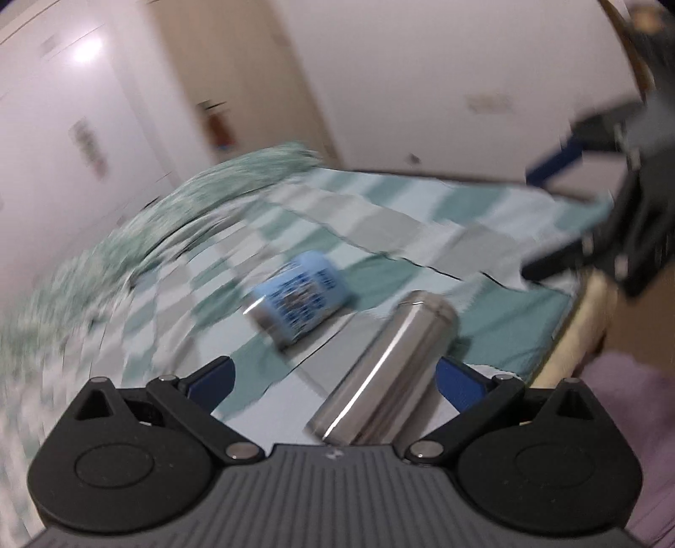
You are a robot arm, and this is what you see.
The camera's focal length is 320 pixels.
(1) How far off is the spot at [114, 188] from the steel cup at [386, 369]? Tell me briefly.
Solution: Roughly 213 centimetres in a straight line.
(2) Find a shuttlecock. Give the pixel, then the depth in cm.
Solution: I can't find the shuttlecock in this picture.
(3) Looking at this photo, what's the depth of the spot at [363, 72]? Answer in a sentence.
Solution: That's 167 centimetres.
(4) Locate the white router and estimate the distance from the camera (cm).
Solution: I'd need a view that shows the white router, and this one doesn't.
